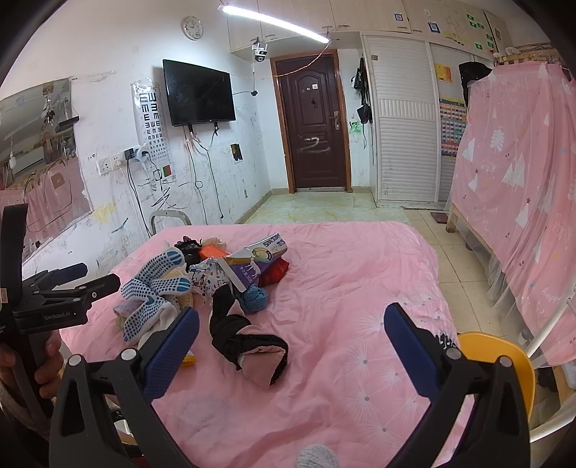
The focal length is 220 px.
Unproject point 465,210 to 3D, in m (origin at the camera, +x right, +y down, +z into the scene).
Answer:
(1.418, -0.278, 1.341)

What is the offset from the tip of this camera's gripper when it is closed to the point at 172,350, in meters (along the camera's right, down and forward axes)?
(-0.050, 0.008, -0.053)

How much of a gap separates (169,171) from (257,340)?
1.523m

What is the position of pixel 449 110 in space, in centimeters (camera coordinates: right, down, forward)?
(176.6, -147.8, 159.1)

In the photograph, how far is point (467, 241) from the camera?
139.7 cm

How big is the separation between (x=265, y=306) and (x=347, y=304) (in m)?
0.090

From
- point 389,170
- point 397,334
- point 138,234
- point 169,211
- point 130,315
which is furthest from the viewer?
point 389,170

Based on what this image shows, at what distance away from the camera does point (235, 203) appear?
2.248 meters

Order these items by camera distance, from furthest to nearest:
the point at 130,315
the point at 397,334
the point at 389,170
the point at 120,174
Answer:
the point at 389,170
the point at 120,174
the point at 130,315
the point at 397,334

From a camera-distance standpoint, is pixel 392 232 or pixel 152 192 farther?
pixel 152 192

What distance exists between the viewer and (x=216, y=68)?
157.5 centimetres

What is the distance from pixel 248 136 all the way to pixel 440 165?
228.6 cm

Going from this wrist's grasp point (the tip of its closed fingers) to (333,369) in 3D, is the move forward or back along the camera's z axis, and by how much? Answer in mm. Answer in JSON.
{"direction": "forward", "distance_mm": 38}

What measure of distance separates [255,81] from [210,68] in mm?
1185

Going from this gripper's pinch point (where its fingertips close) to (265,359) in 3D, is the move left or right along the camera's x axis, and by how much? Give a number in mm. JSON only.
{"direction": "left", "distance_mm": 20}

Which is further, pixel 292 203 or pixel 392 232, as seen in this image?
pixel 292 203

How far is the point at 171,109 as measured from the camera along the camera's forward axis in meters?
1.149

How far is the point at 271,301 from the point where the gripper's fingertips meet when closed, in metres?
0.127

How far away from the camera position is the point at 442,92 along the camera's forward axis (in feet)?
4.960

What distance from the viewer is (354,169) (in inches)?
110.68

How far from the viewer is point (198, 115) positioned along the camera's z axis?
1429 millimetres

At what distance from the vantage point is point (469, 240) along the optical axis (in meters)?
1.361

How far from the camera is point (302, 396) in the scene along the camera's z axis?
0.146 metres

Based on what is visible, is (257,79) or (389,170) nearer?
(389,170)

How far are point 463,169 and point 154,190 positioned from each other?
7.626 feet

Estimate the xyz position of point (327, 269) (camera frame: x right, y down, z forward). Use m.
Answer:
(0.052, 0.033, 0.292)

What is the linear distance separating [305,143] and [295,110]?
488 millimetres
